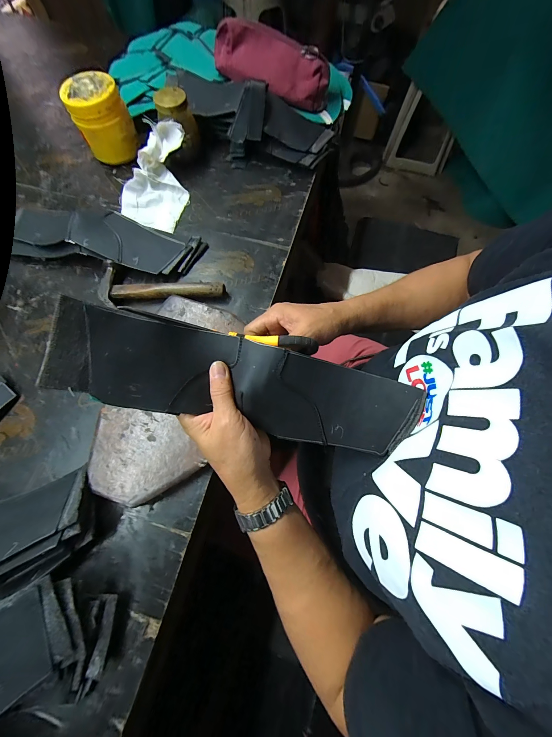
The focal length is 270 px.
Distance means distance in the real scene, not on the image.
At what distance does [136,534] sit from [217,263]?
0.397m

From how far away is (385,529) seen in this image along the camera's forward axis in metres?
0.192

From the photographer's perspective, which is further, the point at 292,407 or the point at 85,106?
the point at 85,106

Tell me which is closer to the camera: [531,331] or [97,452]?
[531,331]

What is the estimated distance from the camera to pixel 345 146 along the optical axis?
157.8 cm

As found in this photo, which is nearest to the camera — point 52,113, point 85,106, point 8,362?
point 8,362

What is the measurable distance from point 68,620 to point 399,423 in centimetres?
36.0

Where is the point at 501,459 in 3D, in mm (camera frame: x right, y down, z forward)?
(128, 51, 153)

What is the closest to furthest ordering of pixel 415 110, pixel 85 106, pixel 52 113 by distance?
pixel 85 106
pixel 52 113
pixel 415 110

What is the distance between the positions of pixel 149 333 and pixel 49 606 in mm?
265

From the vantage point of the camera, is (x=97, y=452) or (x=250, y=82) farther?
(x=250, y=82)

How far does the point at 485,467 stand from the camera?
0.158 meters

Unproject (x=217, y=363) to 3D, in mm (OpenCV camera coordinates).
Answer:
(-56, -5, 258)

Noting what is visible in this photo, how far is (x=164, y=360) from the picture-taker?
243mm

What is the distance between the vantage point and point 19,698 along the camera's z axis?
23.6cm

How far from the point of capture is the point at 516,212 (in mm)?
1441

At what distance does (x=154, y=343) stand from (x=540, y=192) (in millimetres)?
2008

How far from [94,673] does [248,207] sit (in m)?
0.646

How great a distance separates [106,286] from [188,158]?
301mm

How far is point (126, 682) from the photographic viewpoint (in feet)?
0.893

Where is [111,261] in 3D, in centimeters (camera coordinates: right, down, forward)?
(-25.3, -16.5, 41.9)

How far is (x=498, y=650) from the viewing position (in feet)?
0.409

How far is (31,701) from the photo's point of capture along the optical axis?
0.245m
